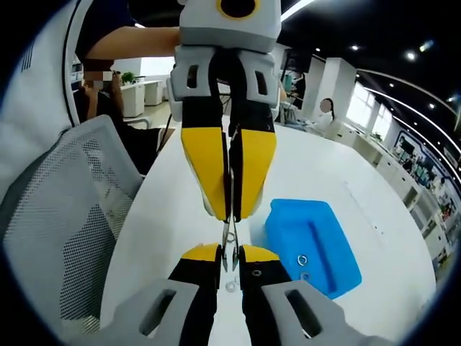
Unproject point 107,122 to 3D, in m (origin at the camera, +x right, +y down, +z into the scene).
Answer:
(-0.222, -0.096, 0.191)

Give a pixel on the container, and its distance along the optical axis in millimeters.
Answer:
(317,239), 233 millimeters

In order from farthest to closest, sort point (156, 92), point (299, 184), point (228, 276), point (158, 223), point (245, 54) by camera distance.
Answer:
point (156, 92), point (299, 184), point (158, 223), point (228, 276), point (245, 54)

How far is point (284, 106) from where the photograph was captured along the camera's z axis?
2.042 m

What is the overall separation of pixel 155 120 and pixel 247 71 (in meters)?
2.958

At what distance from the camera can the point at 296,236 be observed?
23.8 cm

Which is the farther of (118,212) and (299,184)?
(299,184)

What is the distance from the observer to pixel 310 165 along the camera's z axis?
47.3 centimetres

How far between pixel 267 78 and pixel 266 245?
222 mm

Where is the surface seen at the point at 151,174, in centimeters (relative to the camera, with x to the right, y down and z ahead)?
(-17.8, -0.4, 29.9)

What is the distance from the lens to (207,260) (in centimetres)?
7.9

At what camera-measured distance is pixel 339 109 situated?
313.0 centimetres

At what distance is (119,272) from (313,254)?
300 mm

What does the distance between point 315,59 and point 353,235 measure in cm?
486.4

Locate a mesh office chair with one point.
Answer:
(80, 217)

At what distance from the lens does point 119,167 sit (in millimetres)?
230

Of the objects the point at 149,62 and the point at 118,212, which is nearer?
the point at 118,212

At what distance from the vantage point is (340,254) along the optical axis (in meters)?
0.177

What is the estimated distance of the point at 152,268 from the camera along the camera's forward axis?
0.154 meters
